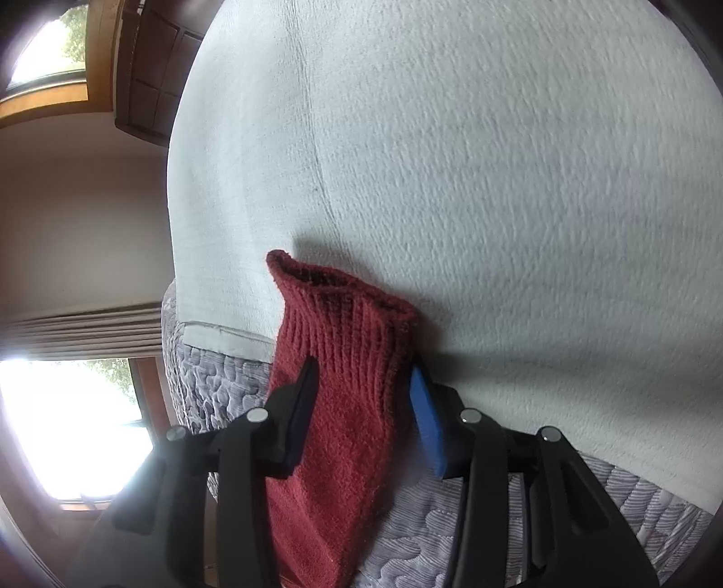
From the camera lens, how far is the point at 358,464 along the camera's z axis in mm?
115

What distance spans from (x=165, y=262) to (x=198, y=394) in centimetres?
161.1

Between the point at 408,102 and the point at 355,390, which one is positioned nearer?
the point at 408,102

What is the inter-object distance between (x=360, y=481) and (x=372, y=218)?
0.121 metres

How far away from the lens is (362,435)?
113 mm

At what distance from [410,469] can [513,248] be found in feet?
0.336

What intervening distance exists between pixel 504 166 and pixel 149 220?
1907 millimetres

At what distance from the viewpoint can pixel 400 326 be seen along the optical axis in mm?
100

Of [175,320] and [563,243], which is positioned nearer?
[563,243]

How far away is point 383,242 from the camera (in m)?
0.101

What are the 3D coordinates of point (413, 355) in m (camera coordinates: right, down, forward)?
(0.020, 0.024, 0.107)

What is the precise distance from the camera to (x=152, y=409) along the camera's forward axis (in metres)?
1.409

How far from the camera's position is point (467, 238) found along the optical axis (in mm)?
80

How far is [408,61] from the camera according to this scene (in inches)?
2.67

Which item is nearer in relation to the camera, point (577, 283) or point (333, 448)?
point (577, 283)

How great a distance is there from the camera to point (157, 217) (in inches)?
53.11

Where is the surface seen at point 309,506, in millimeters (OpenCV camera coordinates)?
(-33, 130, 133)
